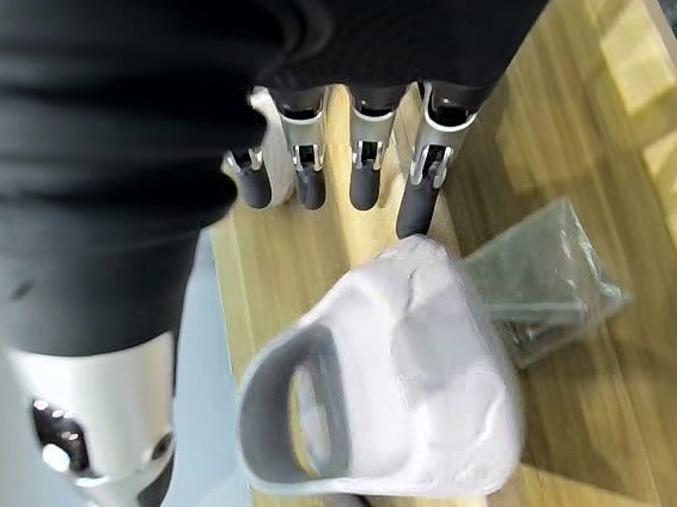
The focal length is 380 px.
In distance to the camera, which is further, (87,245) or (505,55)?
(505,55)

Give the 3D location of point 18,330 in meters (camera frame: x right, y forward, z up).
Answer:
(-0.050, 0.058, -0.012)

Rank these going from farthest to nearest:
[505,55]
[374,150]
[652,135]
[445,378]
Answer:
[652,135]
[374,150]
[445,378]
[505,55]

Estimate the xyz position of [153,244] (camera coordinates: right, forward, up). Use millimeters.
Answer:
(-29, 58, 1)

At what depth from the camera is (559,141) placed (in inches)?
10.42

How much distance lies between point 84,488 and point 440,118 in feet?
0.435

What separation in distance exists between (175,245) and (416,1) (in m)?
0.056

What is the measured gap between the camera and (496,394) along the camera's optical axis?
109 millimetres

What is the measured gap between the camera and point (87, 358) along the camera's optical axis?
6.3 centimetres

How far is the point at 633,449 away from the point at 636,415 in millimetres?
23

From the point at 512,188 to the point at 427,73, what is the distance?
24.1 centimetres

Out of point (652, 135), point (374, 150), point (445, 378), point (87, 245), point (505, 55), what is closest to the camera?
point (87, 245)

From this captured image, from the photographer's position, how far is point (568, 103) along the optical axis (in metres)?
0.258

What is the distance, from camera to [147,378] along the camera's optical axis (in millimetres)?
71

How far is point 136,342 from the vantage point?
66mm

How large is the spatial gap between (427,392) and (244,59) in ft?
0.319

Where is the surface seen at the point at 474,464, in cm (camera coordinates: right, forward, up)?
(3.9, 10.9, -6.1)

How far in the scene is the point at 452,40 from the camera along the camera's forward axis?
2.85 inches

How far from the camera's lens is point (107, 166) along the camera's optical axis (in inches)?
1.94

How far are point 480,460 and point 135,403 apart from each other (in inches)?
3.66

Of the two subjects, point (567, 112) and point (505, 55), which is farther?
point (567, 112)

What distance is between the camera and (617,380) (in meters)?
0.245

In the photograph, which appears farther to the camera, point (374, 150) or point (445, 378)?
point (374, 150)
